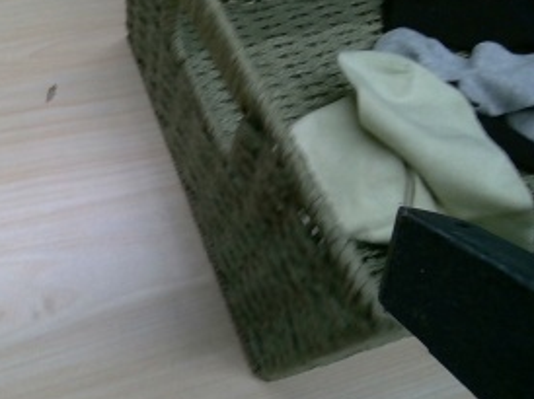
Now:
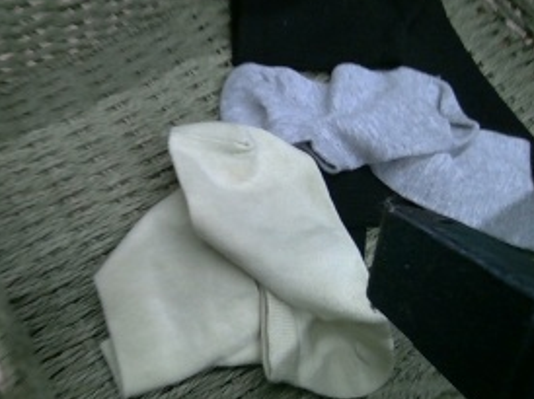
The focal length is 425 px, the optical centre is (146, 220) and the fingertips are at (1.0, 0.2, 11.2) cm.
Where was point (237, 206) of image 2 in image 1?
[396, 108]
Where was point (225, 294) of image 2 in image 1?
[375, 176]
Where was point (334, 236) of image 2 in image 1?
[479, 142]
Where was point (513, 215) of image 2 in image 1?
out of view
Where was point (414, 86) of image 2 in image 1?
out of view
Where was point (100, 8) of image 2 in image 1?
out of view
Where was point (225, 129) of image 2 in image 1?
[387, 57]
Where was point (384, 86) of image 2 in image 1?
[524, 61]
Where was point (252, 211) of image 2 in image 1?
[409, 114]
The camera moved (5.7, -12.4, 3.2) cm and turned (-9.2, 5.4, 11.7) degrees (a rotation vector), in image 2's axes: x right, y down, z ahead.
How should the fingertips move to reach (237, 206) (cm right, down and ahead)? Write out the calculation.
Match in image 1: (396, 108)
Lens distortion: small
Without the rotation = (396, 108) rotated by (9.2, -5.4, -11.7) degrees = (324, -8)
Parallax in y = -8 − 206 = -214 px
Pixels from centre = -8 − 220 = -228 px
Depth = (focal length × move down − pixels from centre × move ahead) ÷ parallax = (425 × (-12.4) − (-228) × 3.2) ÷ (-214) = (-5270 − (-729.6)) ÷ (-214) = -4540.4 ÷ (-214) = 21.2 cm
Right of the camera = (x − centre x) × depth ÷ focal length = (237 − 146) × 21.2 ÷ 425 = 4.5 cm
Down from the camera = (y − centre y) × depth ÷ focal length = (206 − 220) × 21.2 ÷ 425 = -0.7 cm
Offset = (right, down, depth) − fingertips = (4.5, -0.7, 21.2) − (1.0, 0.2, 11.2) = (3.5, -0.9, 10.0) cm
Between the fingers? no
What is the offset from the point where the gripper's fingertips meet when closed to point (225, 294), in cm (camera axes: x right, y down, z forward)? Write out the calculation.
Match in image 1: (375, 176)
Lens distortion: small
Without the rotation = (375, 176) rotated by (9.2, -5.4, -11.7) degrees = (313, 67)
Parallax in y = 67 − 294 = -227 px
Pixels from centre = 67 − 220 = -153 px
Depth = (focal length × move down − pixels from centre × move ahead) ÷ parallax = (425 × (-12.4) − (-153) × 3.2) ÷ (-227) = (-5270 − (-489.6)) ÷ (-227) = -4780.4 ÷ (-227) = 21.1 cm
Right of the camera = (x − centre x) × depth ÷ focal length = (225 − 146) × 21.1 ÷ 425 = 3.9 cm
Down from the camera = (y − centre y) × depth ÷ focal length = (294 − 220) × 21.1 ÷ 425 = 3.7 cm
Offset = (right, down, depth) − fingertips = (3.9, 3.7, 21.1) − (1.0, 0.2, 11.2) = (2.9, 3.5, 9.9) cm
Between the fingers? no
